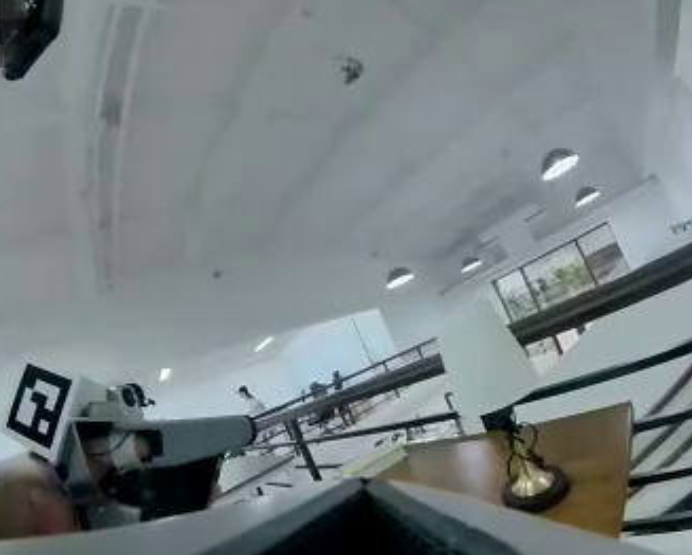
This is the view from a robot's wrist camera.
In this picture, how far from the camera is the lamp at column 525, row 475? I need it in m. Digits only.
=> 0.45
From the viewpoint of this shot, is the spot at column 477, row 113 under 2.3m away? (Y/N)
=> N
Range to the spot at column 240, row 284? I need it in m. Digits only.
=> 4.93
The spot at column 576, row 464 or the spot at column 170, row 181, which one's closer?
=> spot at column 576, row 464
Say the depth of the spot at column 337, row 145. I need it in m. Digits only.
=> 3.81
Give the depth of the spot at column 293, row 56 relative to the camera. I need it in m. Digits only.
=> 2.57
